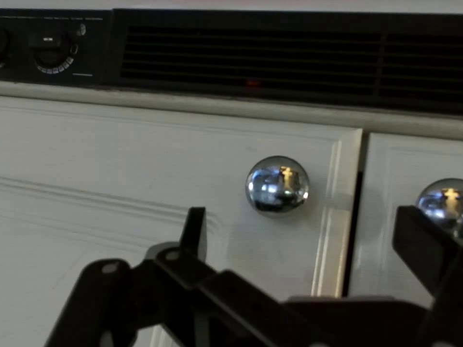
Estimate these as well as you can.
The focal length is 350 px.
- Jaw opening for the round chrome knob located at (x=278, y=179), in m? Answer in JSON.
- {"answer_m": 0.03}
